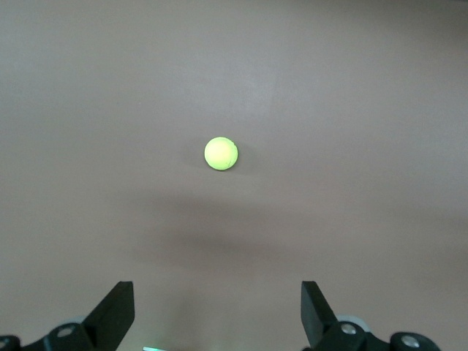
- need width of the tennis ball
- 6.4cm
